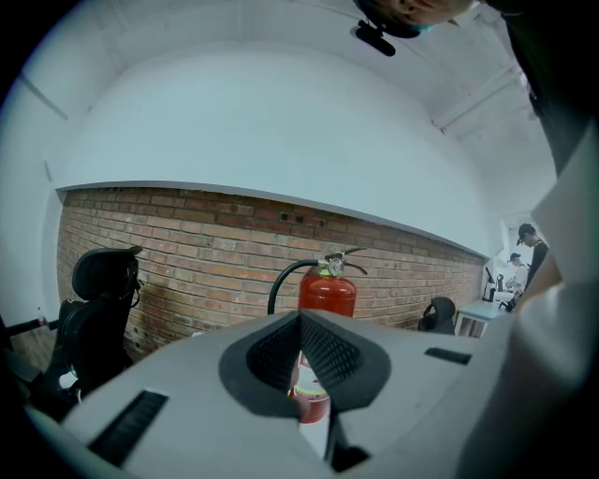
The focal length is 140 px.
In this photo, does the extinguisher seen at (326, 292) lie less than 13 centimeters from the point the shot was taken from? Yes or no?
No
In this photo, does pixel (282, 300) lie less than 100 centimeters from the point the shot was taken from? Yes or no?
Yes
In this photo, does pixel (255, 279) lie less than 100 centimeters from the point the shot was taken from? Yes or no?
Yes
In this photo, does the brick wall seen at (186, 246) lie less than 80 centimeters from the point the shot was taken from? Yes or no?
Yes
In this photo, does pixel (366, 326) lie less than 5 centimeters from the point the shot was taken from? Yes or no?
No
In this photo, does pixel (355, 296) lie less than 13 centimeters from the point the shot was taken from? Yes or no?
No
